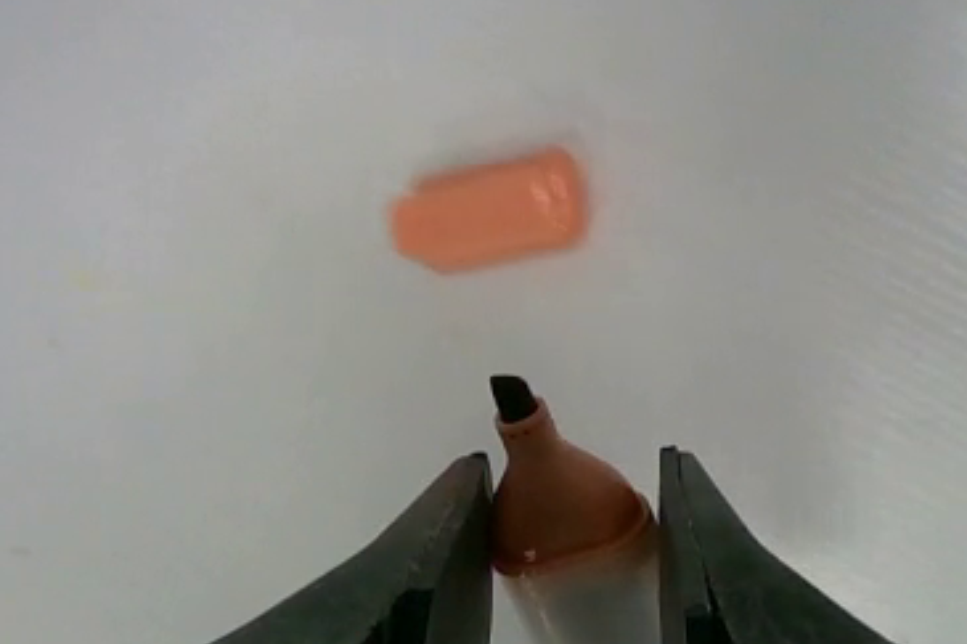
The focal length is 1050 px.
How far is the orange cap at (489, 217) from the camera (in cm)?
24.3
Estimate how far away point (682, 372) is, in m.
0.25
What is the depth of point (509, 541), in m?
0.14
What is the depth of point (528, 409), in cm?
13.9
